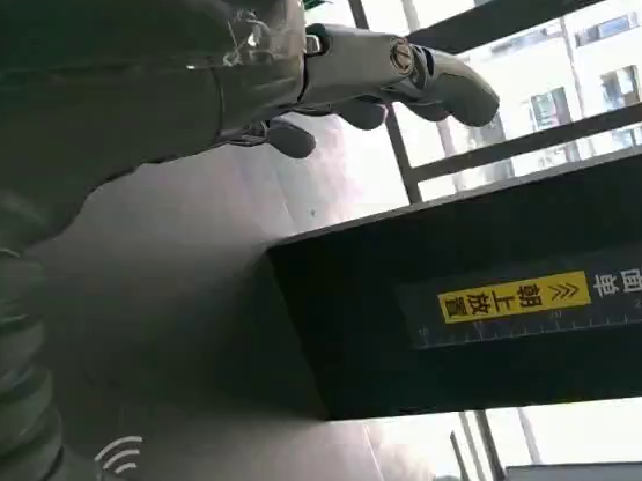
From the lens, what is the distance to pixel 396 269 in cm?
34.0

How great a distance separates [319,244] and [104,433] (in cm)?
18.7

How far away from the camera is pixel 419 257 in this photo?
330mm

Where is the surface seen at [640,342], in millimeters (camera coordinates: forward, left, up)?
(276, -192, -62)

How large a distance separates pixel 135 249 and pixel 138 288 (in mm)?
20

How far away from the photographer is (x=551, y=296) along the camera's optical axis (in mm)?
294

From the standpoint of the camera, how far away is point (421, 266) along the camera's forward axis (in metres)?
0.330

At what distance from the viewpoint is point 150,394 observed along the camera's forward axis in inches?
9.71

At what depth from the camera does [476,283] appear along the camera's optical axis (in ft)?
1.032

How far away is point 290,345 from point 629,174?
0.257 m

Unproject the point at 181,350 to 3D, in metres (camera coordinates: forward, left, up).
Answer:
(0.272, 0.073, -0.059)

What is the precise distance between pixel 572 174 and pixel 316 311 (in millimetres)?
203

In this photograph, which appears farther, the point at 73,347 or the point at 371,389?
the point at 371,389

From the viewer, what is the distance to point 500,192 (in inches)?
11.69

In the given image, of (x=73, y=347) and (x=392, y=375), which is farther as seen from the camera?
(x=392, y=375)

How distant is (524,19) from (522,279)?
2098 mm

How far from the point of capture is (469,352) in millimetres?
327

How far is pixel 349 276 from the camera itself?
35.7cm

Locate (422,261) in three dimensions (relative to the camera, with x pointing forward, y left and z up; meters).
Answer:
(0.329, -0.069, -0.014)

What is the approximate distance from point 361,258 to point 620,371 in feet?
0.598

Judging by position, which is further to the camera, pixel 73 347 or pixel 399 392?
pixel 399 392
